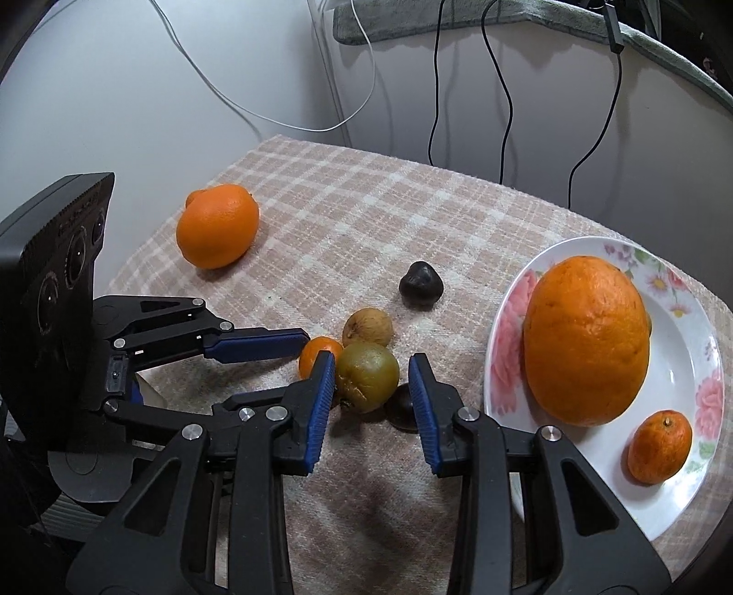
[request] Find which of pixel (208, 232) and pixel (185, 95) lies farther from the camera.
[reply] Pixel (185, 95).
[request] What's the depth to pixel (385, 380) (mm)? No need to be exact. Write numbers in words.
[reply] One hundred twenty-one millimetres.
[request] How far does pixel (199, 248) lie from the point of view of this shot (mm)? No need to be exact. Write numbers in words.
[reply] One hundred ninety millimetres.
[request] farther from camera: pixel (372, 218) than pixel (192, 160)? Yes or no?
[reply] No.
